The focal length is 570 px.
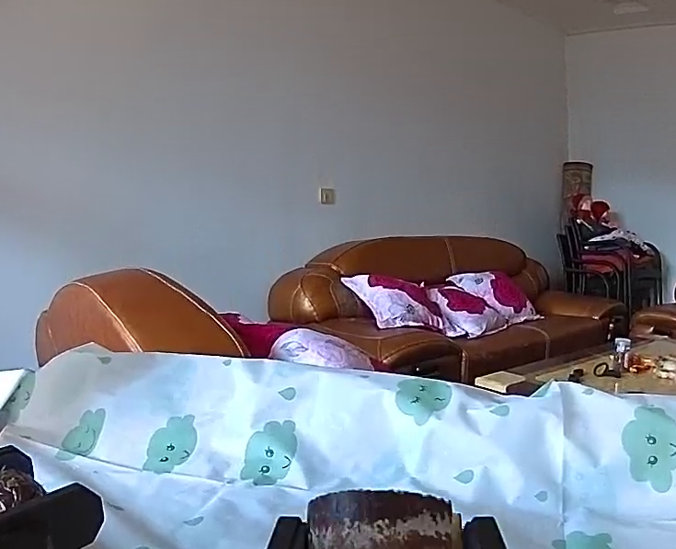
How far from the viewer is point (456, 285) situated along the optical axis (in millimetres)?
3097

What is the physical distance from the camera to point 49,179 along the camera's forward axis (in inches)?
89.67

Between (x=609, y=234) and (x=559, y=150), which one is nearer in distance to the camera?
(x=609, y=234)

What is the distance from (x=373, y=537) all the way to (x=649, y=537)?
11.04 inches

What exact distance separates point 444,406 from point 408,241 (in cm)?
290.8

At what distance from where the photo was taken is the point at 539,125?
4.362m

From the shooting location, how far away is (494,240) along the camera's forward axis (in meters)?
3.679

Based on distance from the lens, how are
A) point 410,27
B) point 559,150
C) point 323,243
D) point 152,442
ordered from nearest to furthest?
point 152,442 < point 323,243 < point 410,27 < point 559,150

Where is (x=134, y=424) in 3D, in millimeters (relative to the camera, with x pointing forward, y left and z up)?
(459, 180, -124)

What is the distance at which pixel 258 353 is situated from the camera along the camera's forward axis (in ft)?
5.069

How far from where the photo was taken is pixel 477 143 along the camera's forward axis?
153.78 inches

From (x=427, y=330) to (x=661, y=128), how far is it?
2.970 meters

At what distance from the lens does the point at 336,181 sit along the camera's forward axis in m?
3.205

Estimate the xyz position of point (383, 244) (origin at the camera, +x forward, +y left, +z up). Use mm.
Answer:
(3179, -256, 173)

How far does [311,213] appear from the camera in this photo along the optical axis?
3107 mm

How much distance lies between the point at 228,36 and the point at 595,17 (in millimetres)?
3054

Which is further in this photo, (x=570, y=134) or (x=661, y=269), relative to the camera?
(x=570, y=134)

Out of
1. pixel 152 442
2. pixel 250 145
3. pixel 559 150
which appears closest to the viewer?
pixel 152 442

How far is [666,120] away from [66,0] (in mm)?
4171

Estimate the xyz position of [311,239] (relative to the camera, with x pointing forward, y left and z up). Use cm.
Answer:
(311.7, 14.7, 19.4)

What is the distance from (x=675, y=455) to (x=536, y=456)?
10.2cm

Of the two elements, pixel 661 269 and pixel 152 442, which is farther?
pixel 661 269

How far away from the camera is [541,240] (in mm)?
4356
